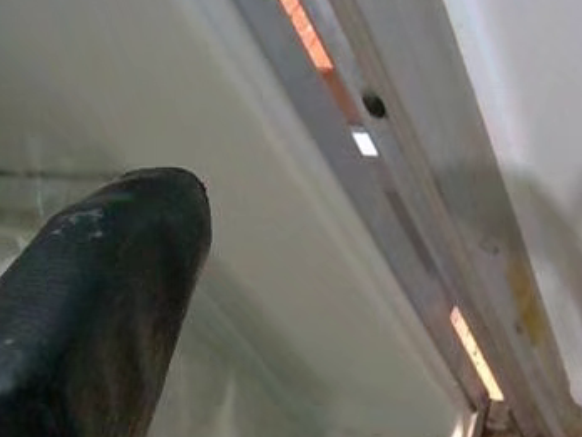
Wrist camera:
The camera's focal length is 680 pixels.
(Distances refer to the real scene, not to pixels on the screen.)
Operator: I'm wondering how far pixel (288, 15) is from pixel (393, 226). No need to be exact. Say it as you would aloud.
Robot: Ten centimetres.
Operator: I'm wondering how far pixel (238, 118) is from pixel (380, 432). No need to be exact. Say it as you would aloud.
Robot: Twenty-four centimetres.
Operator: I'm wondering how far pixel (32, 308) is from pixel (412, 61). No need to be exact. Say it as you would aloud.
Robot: Fifteen centimetres.
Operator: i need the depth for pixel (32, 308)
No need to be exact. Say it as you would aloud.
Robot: Seven centimetres.
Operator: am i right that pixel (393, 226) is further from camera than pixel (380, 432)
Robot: No.
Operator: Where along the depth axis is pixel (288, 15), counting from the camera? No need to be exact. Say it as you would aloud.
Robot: Nineteen centimetres.
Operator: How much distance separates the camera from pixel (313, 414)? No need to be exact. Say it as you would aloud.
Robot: Forty centimetres.
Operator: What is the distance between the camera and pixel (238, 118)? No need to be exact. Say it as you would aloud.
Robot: Twenty-two centimetres.
